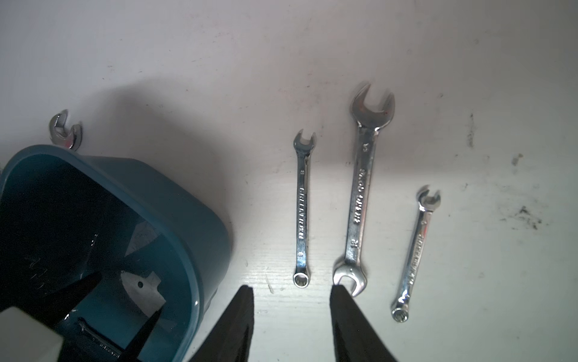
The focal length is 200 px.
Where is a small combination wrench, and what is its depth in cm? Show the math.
Pixel: (303, 148)
Edges: (298, 287), (304, 144)
Span in the image = sqrt((304 - 298)^2 + (287 - 144)^2) = 143 px
Physical span ≈ 11.4 cm
Distance from the camera = focal length * physical span / span in the image = 200 * 11.4 / 143 = 15.9 cm
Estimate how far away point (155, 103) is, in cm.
18.1
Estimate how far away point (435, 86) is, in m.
0.14
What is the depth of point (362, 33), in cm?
14.6
